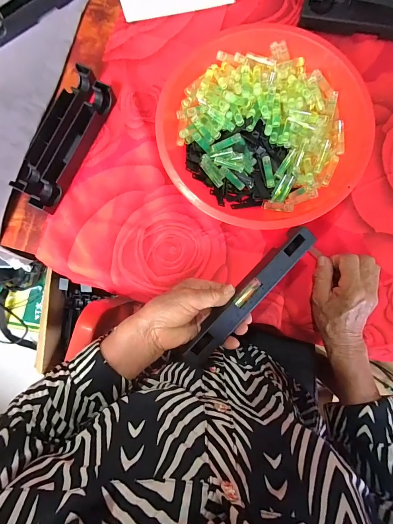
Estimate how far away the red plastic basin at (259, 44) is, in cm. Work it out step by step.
Edges: (155, 127), (375, 127)
Actual span ≈ 28.8 cm
Span in the image = 375 - 155 = 220 px
Focal length ≈ 290 px
Distance from the camera = focal length * actual span / span in the image = 290 * 28.8 / 220 = 38.0 cm
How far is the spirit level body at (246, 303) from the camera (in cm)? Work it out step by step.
Edges: (307, 229), (184, 362)
Actual span ≈ 20.3 cm
Span in the image = sqrt((307 - 184)^2 + (362 - 229)^2) = 181 px
Distance from the camera = focal length * actual span / span in the image = 290 * 20.3 / 181 = 32.5 cm
